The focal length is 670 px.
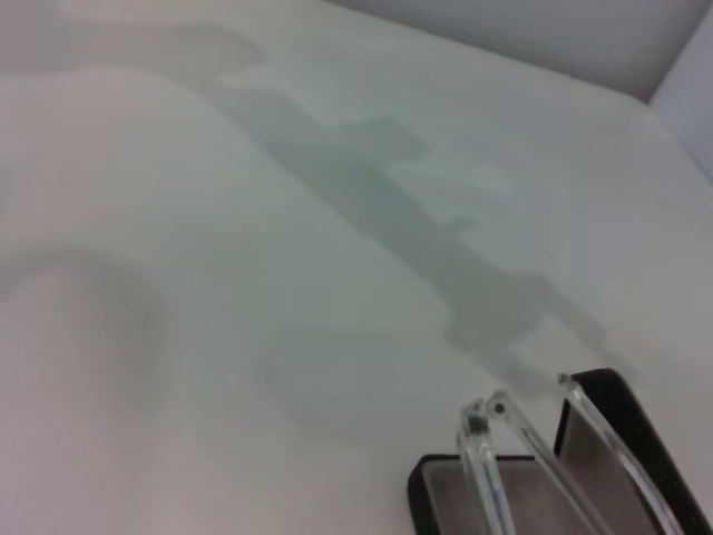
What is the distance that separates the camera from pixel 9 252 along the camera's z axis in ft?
0.994

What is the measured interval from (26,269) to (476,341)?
22.5cm

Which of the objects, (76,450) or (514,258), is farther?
(514,258)

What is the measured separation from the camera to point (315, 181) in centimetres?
43.1

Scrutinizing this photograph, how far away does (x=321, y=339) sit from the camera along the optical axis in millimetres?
331

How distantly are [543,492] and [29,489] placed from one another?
0.644 feet

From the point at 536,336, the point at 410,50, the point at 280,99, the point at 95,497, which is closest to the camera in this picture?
the point at 95,497

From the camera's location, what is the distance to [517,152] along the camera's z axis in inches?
22.05

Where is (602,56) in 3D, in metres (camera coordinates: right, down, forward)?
(0.248, -0.223, 0.710)

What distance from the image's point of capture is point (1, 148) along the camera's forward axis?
350 mm

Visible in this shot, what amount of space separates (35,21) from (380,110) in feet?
0.809

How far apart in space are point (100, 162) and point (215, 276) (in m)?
0.099

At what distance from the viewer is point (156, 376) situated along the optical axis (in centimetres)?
28.3

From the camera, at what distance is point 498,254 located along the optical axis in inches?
17.30

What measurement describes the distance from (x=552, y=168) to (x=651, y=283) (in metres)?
0.133

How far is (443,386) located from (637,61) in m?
0.531

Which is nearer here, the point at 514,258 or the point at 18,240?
the point at 18,240

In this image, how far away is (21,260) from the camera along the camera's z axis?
0.991 feet

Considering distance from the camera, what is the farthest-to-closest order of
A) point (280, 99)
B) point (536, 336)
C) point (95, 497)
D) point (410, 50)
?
point (410, 50), point (280, 99), point (536, 336), point (95, 497)

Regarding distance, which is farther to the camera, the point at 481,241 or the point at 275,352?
the point at 481,241

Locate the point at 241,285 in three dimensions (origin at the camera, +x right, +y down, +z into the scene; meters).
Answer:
(-0.062, 0.008, 0.339)

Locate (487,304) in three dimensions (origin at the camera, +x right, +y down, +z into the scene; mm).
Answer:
(73, 21, 397)

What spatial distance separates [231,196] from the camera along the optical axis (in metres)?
0.388
